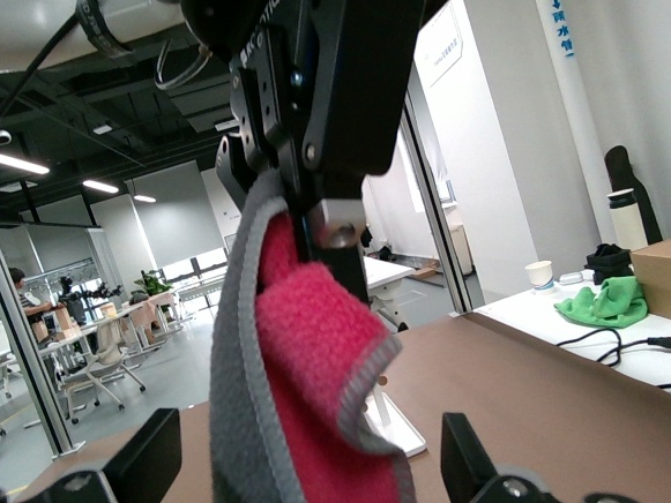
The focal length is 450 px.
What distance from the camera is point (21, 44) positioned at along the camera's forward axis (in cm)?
36.5

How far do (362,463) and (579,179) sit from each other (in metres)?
2.89

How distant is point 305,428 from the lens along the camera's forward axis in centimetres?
13.8

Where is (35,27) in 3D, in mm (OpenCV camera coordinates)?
(-238, -178, 359)

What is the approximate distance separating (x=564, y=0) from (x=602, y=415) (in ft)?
8.45

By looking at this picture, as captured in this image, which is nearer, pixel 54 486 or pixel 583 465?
pixel 54 486

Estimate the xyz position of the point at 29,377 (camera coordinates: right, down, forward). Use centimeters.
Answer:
(-78.4, 32.4, 114.6)

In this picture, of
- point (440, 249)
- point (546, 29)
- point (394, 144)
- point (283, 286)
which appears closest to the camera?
point (283, 286)

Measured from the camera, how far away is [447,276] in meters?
1.28

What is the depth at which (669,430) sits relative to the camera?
1.741 feet

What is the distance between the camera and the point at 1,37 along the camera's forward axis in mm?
359

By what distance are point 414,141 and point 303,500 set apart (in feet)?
3.91

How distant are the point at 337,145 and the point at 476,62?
2741mm

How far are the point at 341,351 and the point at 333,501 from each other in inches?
1.86

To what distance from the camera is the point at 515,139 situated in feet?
8.42

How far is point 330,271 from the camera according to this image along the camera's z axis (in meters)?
0.18

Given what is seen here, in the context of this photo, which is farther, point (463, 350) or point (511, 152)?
point (511, 152)

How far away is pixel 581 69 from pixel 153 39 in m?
2.73

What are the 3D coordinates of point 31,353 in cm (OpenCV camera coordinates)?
(-78.1, 26.3, 115.2)

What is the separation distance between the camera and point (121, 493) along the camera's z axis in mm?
112

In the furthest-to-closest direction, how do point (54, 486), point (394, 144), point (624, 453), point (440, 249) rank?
1. point (440, 249)
2. point (624, 453)
3. point (394, 144)
4. point (54, 486)

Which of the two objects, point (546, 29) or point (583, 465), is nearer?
point (583, 465)

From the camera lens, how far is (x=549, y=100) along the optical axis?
8.377ft
